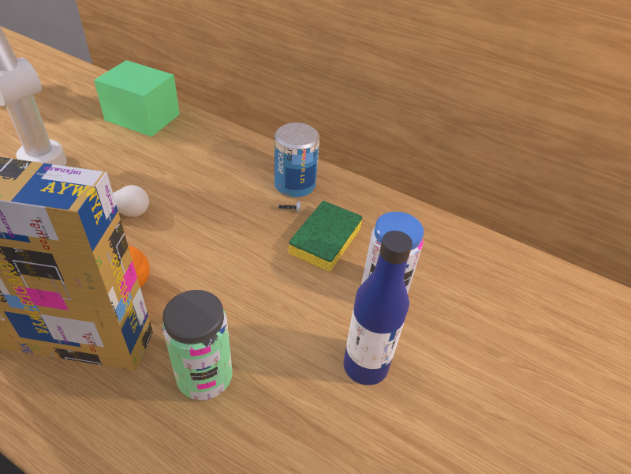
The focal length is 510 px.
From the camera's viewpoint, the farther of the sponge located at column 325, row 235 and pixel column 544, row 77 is pixel column 544, row 77.
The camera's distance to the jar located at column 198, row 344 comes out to 20.9 inches.
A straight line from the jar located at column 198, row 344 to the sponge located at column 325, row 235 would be 12.3 inches long.
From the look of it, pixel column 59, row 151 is 34.8 inches from the camera.
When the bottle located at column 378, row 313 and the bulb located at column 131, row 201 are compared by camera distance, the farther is the bulb.
